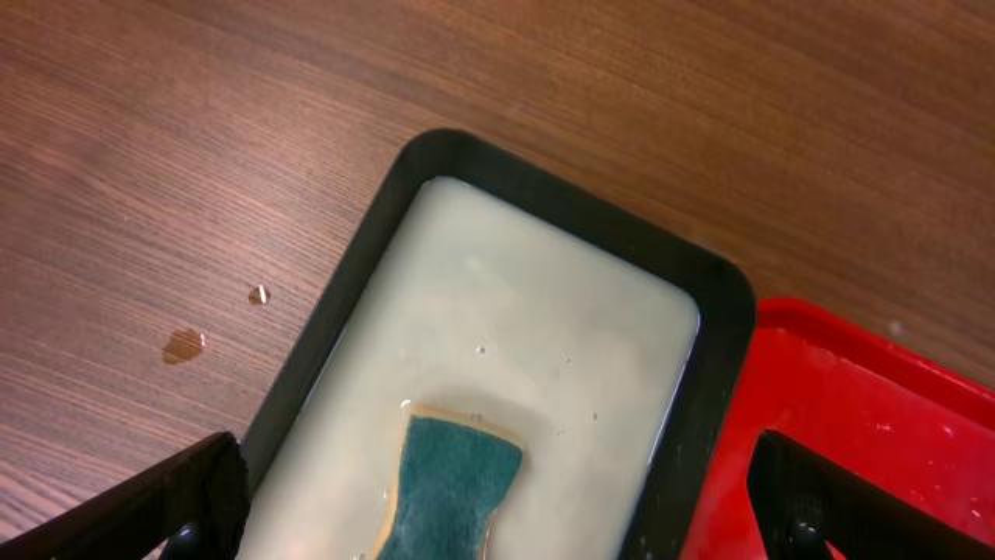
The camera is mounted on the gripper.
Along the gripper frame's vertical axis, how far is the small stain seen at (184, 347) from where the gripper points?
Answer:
down: 6.4 centimetres
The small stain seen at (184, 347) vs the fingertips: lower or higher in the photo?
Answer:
higher
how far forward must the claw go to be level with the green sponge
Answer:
roughly 11.3 centimetres
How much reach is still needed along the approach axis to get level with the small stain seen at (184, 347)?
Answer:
roughly 13.3 centimetres
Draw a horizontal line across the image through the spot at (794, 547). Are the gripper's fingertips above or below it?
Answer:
above
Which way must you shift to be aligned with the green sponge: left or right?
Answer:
left
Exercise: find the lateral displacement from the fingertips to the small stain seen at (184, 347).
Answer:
left: 15.2 centimetres
